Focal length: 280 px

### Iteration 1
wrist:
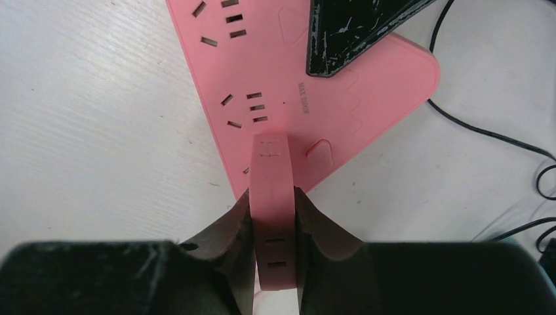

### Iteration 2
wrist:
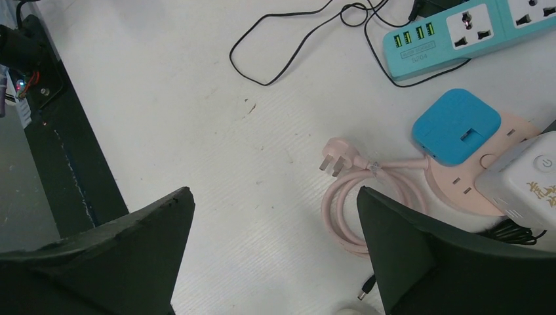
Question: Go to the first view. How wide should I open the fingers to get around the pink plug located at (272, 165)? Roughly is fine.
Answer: 0.02 meters

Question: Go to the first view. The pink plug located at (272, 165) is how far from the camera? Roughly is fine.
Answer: 0.12 meters

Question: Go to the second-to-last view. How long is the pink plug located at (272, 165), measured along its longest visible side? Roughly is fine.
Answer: 0.07 meters

